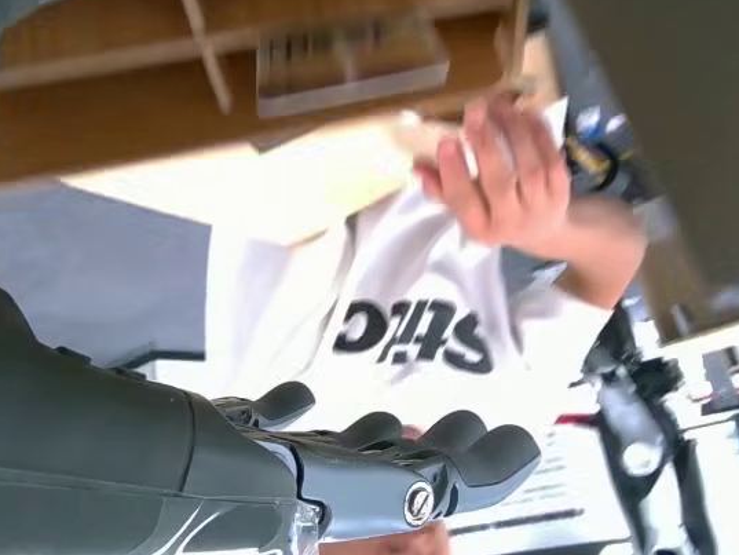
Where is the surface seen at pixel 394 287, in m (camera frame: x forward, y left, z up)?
(0.653, -0.027, -0.010)

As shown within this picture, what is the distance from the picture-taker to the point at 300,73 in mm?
175

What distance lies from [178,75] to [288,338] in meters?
0.436

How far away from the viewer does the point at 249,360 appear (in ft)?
2.066

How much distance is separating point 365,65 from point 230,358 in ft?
1.682

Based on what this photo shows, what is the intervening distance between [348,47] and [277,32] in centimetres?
2.6

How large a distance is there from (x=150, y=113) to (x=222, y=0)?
51 millimetres

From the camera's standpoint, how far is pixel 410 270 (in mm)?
655

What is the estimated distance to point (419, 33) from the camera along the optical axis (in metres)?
0.183

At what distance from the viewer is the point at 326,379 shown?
0.640 m

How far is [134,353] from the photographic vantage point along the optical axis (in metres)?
3.123

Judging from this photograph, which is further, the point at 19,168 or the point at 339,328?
the point at 339,328

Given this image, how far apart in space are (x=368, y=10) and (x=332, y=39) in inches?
0.66

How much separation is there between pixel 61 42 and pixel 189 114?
45 mm

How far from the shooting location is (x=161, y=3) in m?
0.190

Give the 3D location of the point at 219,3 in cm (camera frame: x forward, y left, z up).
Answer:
(18.9, 4.8, 8.7)

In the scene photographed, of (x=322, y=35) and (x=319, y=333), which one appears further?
(x=319, y=333)

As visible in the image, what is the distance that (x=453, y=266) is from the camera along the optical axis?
0.663 meters

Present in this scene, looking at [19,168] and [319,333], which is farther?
[319,333]

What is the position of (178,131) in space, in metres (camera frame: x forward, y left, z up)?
(0.213, 0.068, 0.052)

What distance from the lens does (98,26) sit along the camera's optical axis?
0.189 meters
